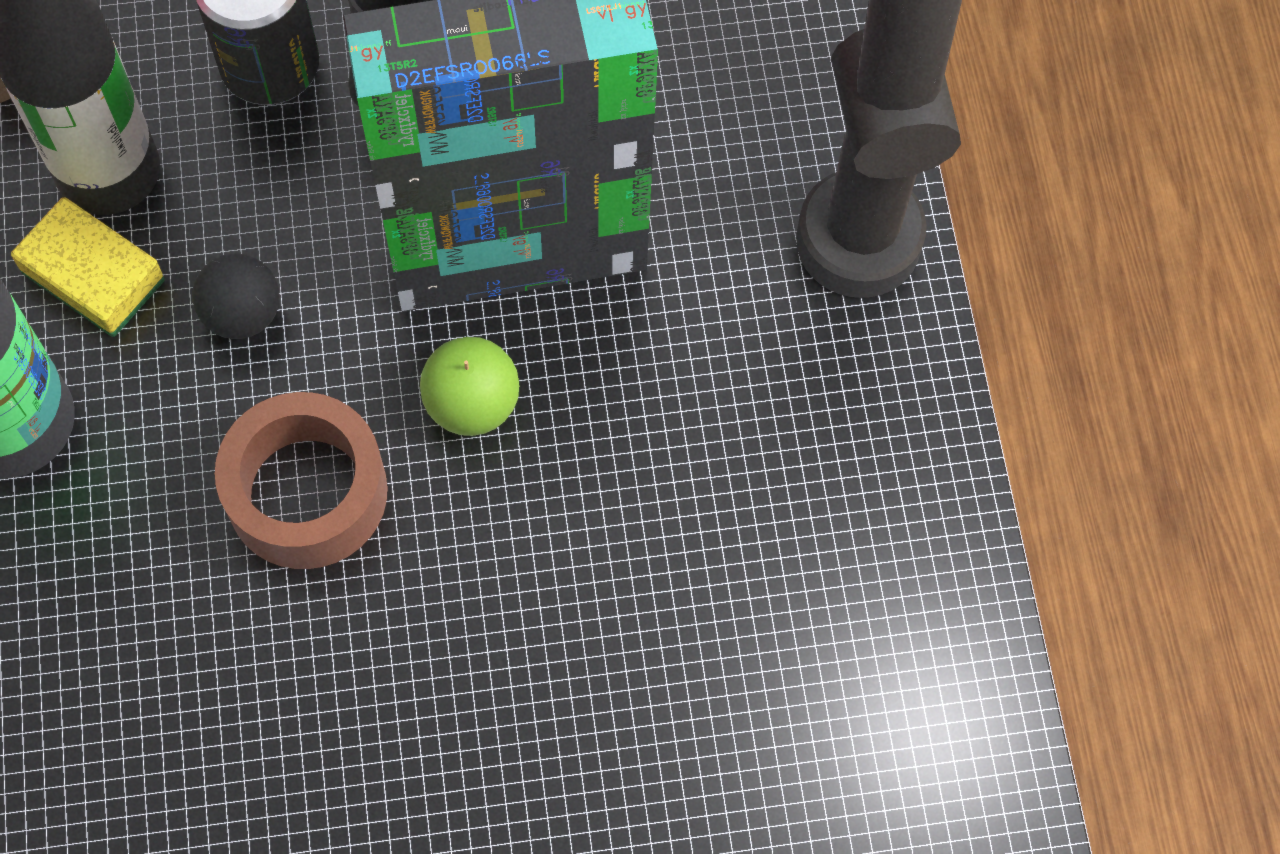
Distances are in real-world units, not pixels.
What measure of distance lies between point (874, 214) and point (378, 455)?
1.205 ft

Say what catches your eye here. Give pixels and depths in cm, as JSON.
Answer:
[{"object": "ball", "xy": [236, 296], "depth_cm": 140.0}]

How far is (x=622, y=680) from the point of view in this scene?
4.478 ft

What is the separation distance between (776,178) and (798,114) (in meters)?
0.056

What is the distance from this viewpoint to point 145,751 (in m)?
1.341

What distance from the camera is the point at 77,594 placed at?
1.379 m

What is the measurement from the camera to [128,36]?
1.537 m

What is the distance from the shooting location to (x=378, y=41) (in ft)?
3.932

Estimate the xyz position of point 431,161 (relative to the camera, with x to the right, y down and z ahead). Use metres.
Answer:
(-0.128, -0.163, 1.270)

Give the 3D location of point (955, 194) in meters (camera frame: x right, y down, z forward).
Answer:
(0.378, -0.279, 2.484)

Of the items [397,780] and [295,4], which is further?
[295,4]

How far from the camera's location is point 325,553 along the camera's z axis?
4.487 feet

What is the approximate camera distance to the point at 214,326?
141.3 centimetres

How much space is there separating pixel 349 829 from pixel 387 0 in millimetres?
600

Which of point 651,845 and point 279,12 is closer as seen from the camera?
point 651,845

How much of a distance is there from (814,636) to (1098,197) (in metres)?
1.260

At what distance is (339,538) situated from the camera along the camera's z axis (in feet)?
4.445
